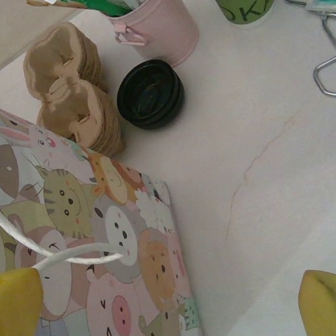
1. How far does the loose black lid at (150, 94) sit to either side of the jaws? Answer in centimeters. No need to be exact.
left 3
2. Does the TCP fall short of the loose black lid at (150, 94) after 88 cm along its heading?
No.
